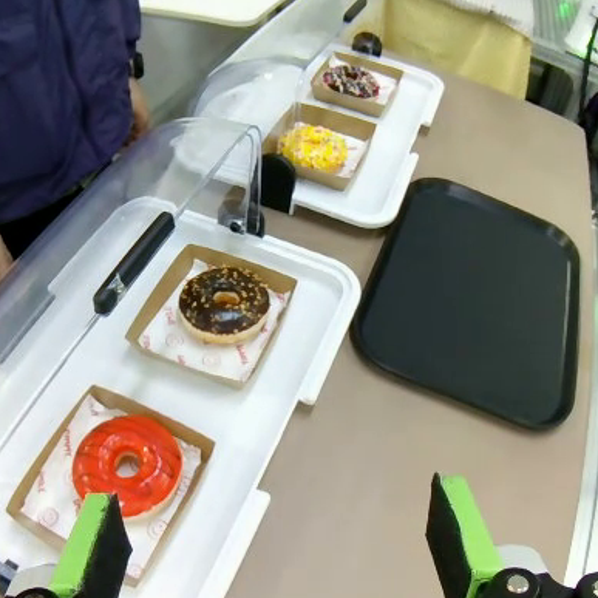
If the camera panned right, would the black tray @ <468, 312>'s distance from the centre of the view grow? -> No.
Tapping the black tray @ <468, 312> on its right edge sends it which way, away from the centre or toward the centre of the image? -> Toward the centre.
